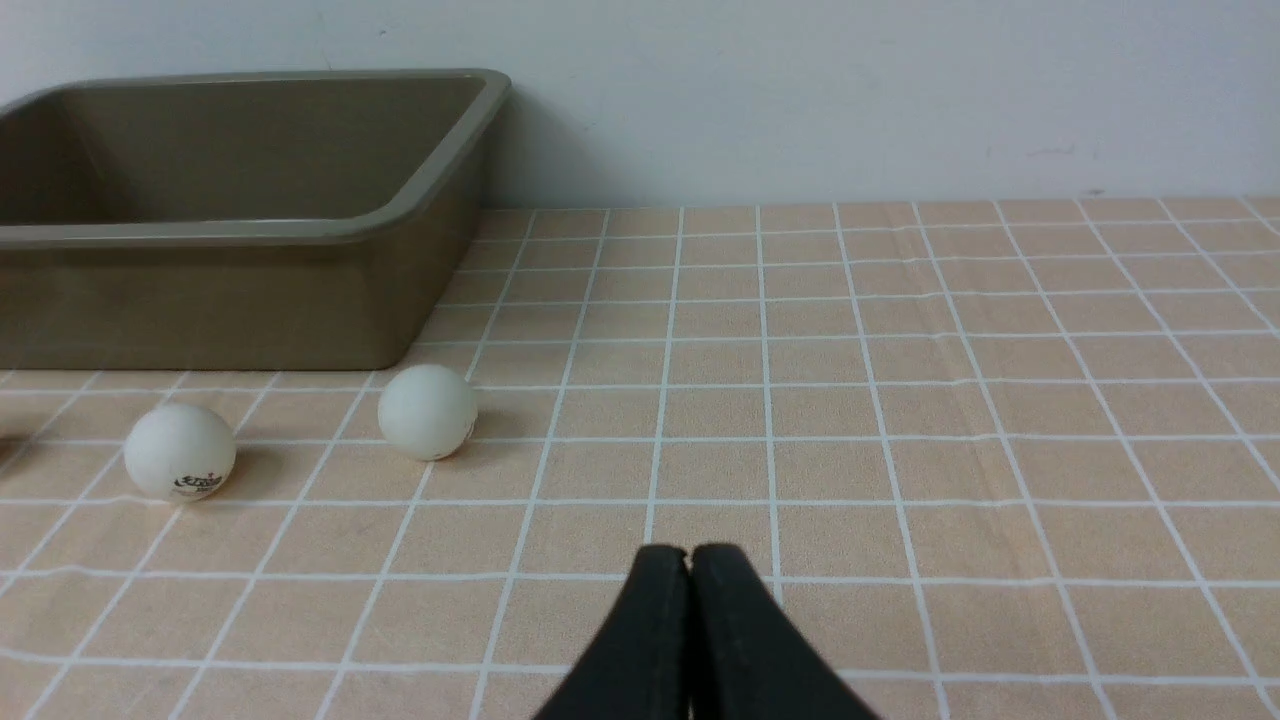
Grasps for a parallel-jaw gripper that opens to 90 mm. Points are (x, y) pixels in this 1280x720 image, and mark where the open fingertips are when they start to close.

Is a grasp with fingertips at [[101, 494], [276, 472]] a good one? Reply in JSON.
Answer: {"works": true}

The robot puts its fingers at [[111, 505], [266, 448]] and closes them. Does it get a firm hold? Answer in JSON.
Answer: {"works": true}

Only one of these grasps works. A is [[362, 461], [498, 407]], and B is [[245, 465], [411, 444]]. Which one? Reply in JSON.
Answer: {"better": "A", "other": "finger_hits_object"}

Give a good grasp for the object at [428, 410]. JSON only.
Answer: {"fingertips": [[350, 470], [513, 405]]}

